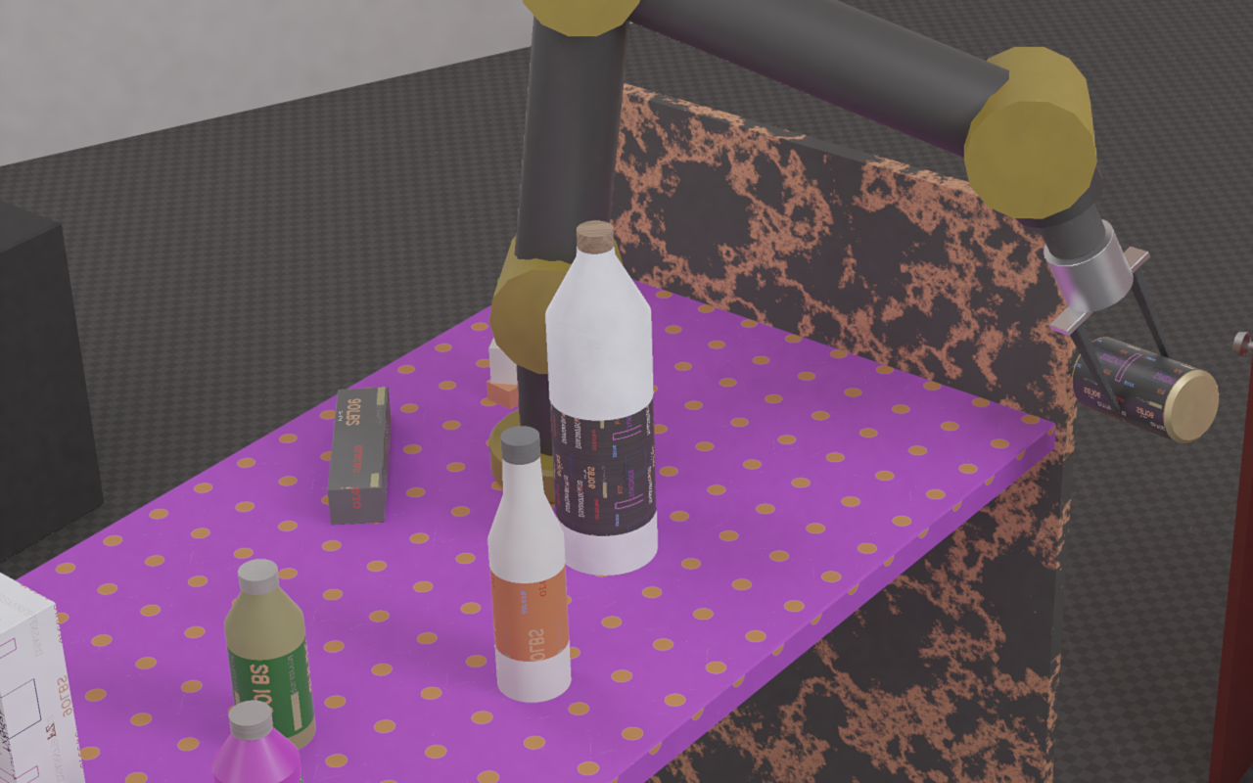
Prompt: How wide should I open the fingers to get around the bottle at x=528, y=578?
Response: 0.2 ft

Prompt: Could you estimate how far the box at x=359, y=456 is from the camera?
Response: 7.7 ft

